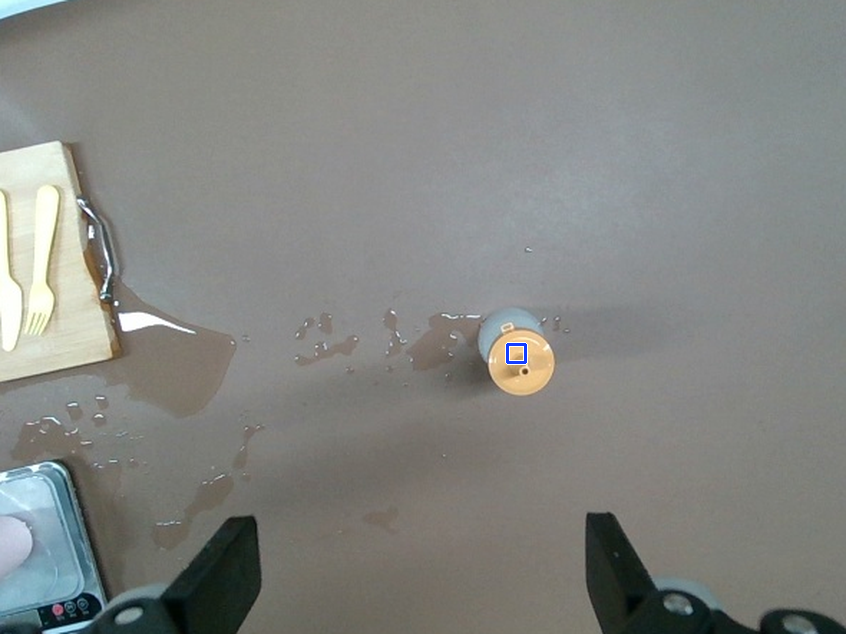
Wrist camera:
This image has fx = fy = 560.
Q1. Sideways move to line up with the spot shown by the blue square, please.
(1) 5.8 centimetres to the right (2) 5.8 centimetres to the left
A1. (1)

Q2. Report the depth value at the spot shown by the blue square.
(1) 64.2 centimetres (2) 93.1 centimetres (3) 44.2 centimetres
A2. (3)

